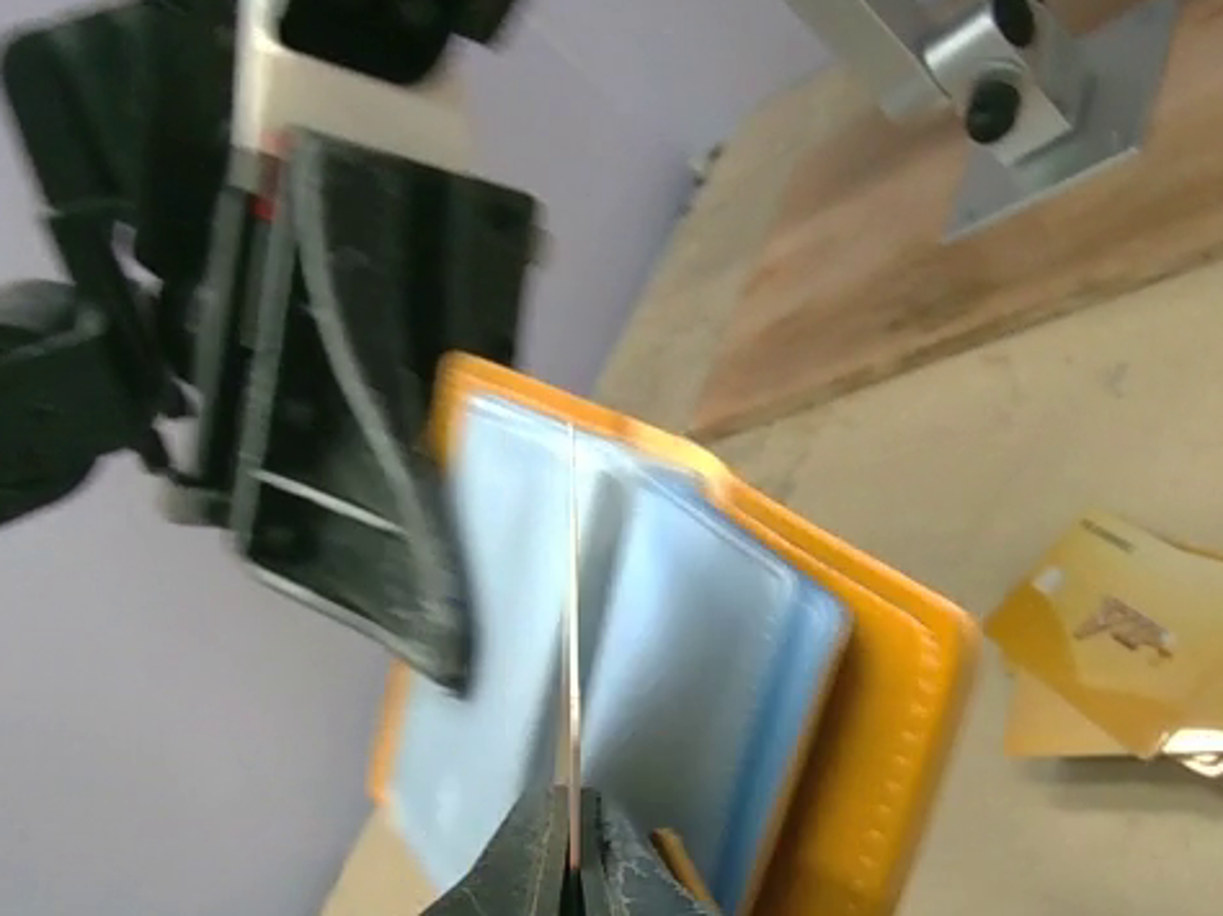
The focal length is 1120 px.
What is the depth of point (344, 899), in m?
0.75
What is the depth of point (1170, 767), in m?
0.32
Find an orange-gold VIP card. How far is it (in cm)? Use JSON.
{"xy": [1136, 617], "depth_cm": 32.4}
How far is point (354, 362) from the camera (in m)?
0.23
